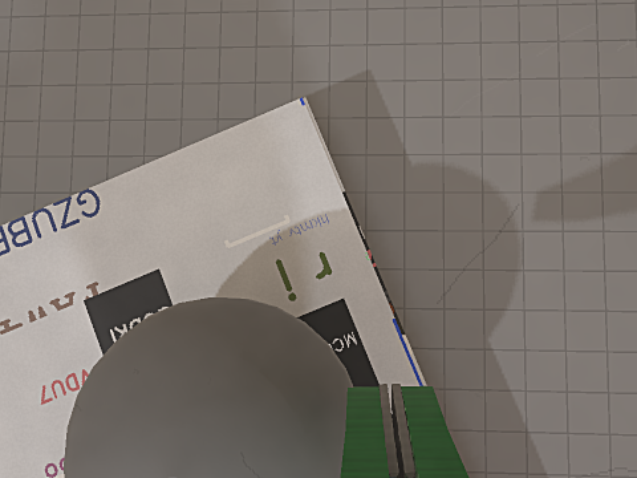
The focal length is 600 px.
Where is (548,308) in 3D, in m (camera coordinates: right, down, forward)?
(0.077, 0.023, 0.198)

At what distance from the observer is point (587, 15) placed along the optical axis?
0.677ft

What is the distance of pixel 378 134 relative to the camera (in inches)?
8.24

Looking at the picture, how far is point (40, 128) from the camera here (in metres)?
0.221

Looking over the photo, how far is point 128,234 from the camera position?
0.595 feet

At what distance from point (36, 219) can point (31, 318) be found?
0.030 m

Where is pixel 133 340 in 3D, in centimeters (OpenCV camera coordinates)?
(-3.9, 2.1, 12.6)

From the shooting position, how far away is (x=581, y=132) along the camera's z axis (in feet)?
0.666

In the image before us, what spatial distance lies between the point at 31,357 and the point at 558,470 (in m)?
0.169

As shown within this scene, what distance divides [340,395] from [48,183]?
0.147 meters

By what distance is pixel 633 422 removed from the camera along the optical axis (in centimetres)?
19.3

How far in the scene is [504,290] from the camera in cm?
20.0

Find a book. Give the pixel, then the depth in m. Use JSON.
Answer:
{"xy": [150, 258], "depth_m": 0.180}

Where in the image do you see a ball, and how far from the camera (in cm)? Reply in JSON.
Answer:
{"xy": [211, 398], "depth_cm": 11.1}

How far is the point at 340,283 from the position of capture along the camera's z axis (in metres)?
0.174

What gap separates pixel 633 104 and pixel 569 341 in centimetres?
8.4
